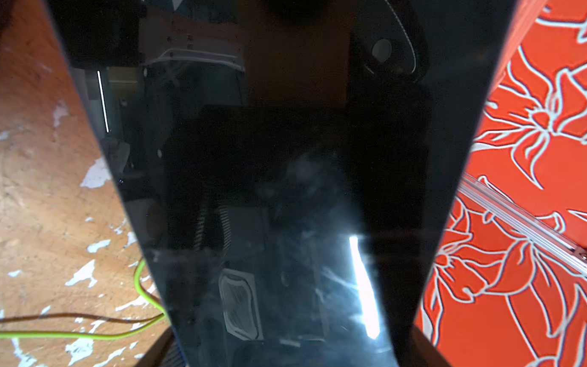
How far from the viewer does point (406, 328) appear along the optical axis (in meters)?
0.083

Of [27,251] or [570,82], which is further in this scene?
[570,82]

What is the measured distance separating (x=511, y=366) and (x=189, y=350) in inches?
31.19

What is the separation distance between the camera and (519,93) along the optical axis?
1.669 ft

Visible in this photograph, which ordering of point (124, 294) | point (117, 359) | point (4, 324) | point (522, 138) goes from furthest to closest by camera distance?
point (522, 138) → point (117, 359) → point (124, 294) → point (4, 324)

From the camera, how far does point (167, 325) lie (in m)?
0.211

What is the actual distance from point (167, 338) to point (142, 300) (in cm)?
10.4

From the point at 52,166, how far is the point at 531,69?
616 millimetres

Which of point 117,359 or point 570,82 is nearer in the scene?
point 117,359

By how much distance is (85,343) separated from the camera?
0.510 feet

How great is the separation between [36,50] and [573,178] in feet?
2.509

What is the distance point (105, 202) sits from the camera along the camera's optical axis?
0.378 ft

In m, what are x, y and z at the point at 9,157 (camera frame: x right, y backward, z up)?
(-0.084, -0.083, 0.007)

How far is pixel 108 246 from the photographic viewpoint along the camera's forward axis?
0.130 m

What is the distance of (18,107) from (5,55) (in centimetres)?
1.3

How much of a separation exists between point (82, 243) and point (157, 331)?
4.60 inches

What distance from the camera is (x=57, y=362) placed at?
148mm

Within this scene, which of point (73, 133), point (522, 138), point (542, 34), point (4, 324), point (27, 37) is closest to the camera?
point (27, 37)

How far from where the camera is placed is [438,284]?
2.325 feet

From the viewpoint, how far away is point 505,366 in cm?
62.5

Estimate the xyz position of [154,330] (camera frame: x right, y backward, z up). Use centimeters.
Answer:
(-9.8, -20.2, -9.7)

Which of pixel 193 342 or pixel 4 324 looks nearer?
pixel 193 342

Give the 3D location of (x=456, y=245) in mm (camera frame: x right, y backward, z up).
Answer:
(411, -736, -146)
